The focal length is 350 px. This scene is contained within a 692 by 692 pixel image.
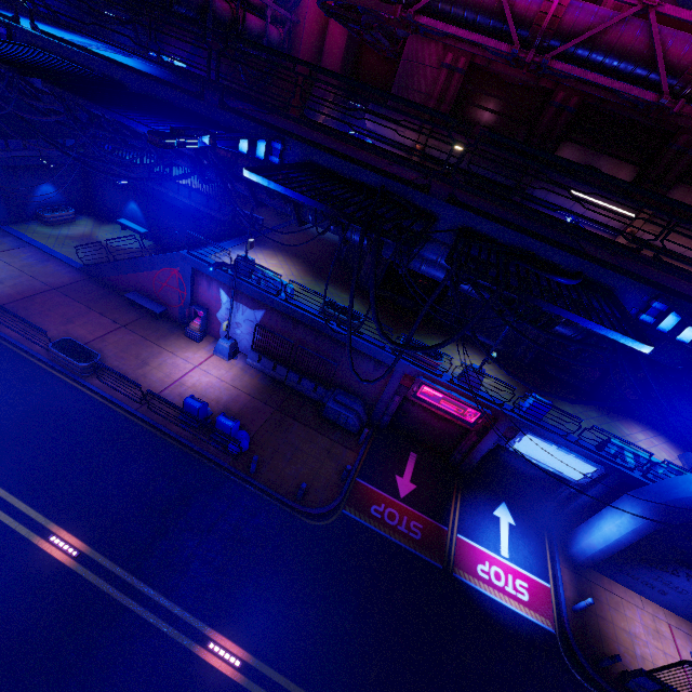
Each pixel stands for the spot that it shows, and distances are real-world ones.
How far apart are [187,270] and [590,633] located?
24.5 metres

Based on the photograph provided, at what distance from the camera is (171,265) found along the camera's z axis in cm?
1892

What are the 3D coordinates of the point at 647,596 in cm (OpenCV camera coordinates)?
(1367, 1136, 1570)

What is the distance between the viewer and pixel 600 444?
633 inches

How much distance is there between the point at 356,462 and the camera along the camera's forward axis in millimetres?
16891

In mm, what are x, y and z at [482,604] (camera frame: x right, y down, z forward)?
(5395, 10215, 13648)

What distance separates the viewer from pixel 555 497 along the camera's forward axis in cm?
1759

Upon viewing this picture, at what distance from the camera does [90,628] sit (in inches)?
392

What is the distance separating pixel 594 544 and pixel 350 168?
1834 centimetres

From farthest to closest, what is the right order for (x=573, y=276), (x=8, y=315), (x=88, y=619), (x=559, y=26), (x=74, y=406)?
(x=8, y=315)
(x=74, y=406)
(x=559, y=26)
(x=88, y=619)
(x=573, y=276)

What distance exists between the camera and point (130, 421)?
50.2 feet

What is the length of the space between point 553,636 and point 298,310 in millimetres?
17152

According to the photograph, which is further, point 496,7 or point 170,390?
point 170,390

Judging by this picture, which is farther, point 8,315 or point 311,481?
point 8,315

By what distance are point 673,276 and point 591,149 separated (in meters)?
9.84

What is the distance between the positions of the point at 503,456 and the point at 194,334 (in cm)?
1818

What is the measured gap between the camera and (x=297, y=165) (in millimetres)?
6703

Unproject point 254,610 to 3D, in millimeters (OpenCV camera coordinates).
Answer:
(-3012, 8715, 11406)

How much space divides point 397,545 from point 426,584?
5.55 feet

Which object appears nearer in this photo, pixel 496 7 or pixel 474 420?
pixel 496 7

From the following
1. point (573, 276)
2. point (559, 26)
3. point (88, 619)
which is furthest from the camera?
point (559, 26)

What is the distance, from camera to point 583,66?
505 inches

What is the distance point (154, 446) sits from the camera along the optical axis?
1473cm
